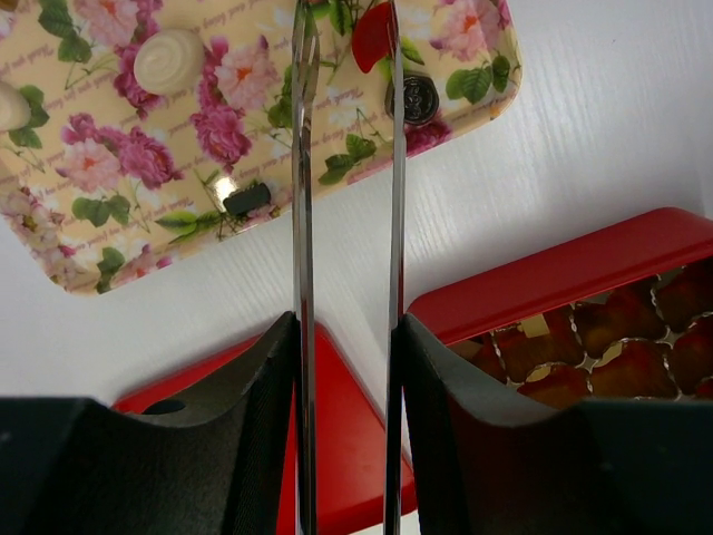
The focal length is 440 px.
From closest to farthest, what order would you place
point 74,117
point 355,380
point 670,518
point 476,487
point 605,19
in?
point 670,518, point 476,487, point 605,19, point 74,117, point 355,380

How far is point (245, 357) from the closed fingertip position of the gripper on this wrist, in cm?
5.3

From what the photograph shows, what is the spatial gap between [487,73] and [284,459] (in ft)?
0.69

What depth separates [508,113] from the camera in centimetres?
23.5

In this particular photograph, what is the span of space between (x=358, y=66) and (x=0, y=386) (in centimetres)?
33.9

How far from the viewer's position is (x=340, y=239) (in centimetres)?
26.6

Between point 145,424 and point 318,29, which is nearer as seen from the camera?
point 145,424

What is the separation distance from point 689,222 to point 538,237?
2.92 inches

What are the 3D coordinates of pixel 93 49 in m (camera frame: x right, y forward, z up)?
(-0.139, 0.227, 0.115)

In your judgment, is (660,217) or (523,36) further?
(660,217)

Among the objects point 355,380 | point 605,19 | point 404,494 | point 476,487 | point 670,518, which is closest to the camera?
point 670,518

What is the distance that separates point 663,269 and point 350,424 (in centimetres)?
22.0

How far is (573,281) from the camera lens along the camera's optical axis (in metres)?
0.22

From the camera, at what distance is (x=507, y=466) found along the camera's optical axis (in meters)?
0.05

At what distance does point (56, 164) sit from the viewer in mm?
252

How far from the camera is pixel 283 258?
0.892 ft

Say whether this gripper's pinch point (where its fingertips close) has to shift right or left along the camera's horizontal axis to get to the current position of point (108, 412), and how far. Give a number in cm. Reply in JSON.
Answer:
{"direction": "left", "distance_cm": 1.7}

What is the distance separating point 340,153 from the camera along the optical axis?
9.61 inches

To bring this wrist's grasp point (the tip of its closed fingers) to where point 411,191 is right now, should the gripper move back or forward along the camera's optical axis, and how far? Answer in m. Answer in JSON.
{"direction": "forward", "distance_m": 0.104}

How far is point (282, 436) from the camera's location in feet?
0.33

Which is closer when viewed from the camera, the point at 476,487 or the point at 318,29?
the point at 476,487

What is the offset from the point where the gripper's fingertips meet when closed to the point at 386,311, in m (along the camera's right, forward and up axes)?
(0.022, 0.135, -0.009)

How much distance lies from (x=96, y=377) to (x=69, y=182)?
0.468ft

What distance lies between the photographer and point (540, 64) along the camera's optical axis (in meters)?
0.23

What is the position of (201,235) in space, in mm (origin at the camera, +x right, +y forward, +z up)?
(-93, 259, 20)

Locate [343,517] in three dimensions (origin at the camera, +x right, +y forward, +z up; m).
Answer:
(-0.011, 0.356, -0.203)

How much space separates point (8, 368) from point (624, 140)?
431mm
